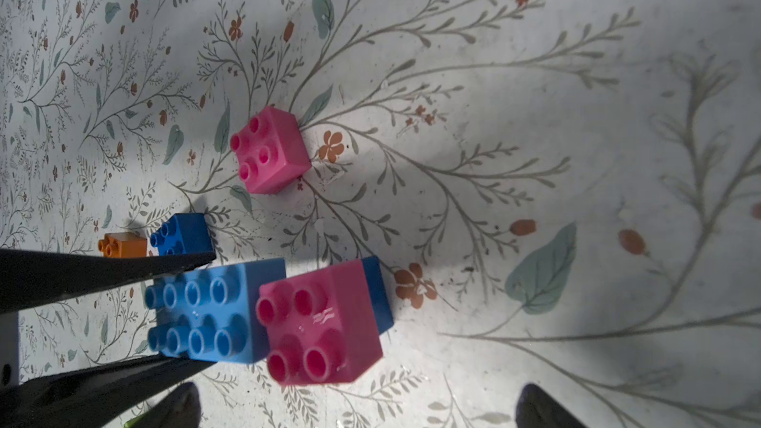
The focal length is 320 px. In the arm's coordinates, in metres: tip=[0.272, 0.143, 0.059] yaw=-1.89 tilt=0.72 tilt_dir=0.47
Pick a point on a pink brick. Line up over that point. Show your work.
Pink brick: at (268, 146)
Going straight down, the gripper lands at: (427, 345)
Gap right in the image ≈ -0.071 m
Gap up in the image ≈ 0.083 m
Image right, in the arm's axes = (cos(yaw), sin(yaw)) = (cos(-1.89), sin(-1.89)) = (-0.314, -0.949)
Image up, in the arm's axes = (-sin(yaw), cos(yaw)) = (0.949, -0.314)
Move = gap right × image right + gap up × image up = -0.071 × (-0.314, -0.949) + 0.083 × (0.949, -0.314) = (0.101, 0.041) m
Goal = tip + move = (0.272, 0.143) + (0.101, 0.041) = (0.373, 0.184) m
Length of the move = √(0.101² + 0.041²) = 0.109 m
Lined up before the move (within 0.02 m)? 0.109 ≥ 0.02, so no
